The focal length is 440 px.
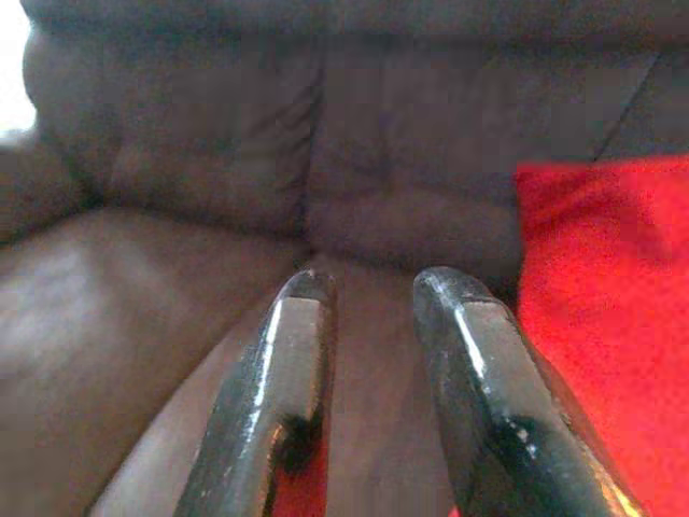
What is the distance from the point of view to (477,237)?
1.897 ft

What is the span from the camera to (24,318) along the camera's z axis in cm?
53.9

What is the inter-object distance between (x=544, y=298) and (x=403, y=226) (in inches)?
9.60

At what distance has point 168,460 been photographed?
1.336 feet

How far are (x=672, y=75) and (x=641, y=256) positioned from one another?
224mm

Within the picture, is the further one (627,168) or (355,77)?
(355,77)

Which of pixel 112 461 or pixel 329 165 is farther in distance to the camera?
pixel 329 165

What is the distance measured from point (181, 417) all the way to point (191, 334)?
115 millimetres

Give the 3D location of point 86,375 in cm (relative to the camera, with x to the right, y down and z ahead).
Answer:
(-28.6, 12.8, 47.6)

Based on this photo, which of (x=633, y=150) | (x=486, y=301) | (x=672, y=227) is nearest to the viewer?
(x=486, y=301)

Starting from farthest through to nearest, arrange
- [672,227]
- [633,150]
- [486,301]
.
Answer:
[633,150]
[672,227]
[486,301]

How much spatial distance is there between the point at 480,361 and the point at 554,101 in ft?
1.77

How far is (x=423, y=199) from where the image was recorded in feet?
1.98

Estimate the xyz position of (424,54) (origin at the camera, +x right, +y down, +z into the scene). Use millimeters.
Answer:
(99, -264, 565)

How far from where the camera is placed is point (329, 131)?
639 millimetres

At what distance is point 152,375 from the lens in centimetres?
48.3

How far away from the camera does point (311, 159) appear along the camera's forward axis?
66.4 cm

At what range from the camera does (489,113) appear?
543 millimetres

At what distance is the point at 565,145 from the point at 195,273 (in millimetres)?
517

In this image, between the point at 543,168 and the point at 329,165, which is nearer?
the point at 543,168

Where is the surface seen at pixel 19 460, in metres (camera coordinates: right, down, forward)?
(-0.306, 0.188, 0.407)

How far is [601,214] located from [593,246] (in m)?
0.04

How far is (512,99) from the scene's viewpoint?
53.0cm
